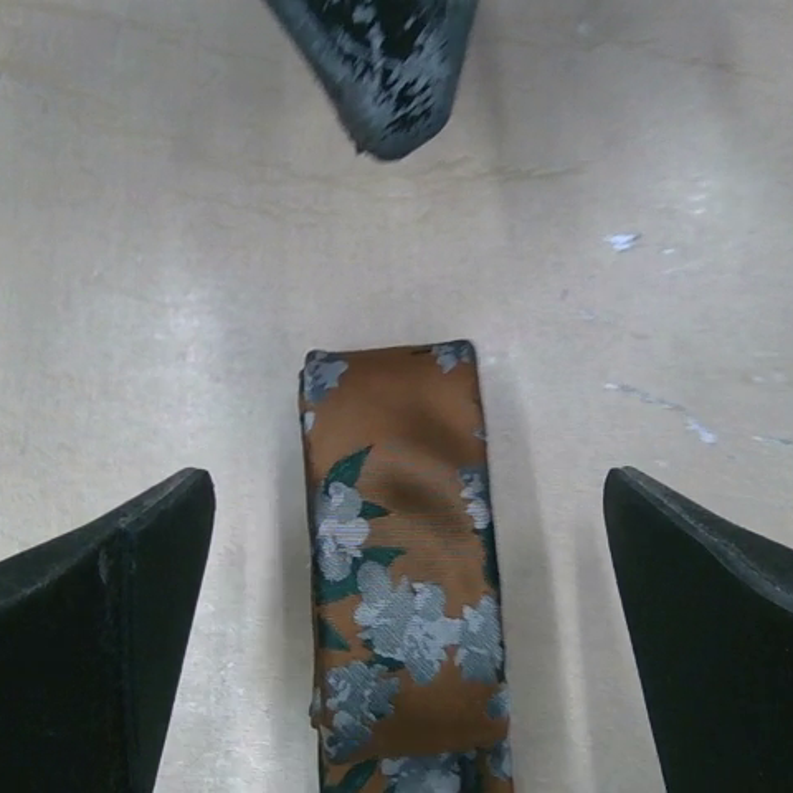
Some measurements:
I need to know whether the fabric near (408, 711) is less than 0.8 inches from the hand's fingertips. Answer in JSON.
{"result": false}

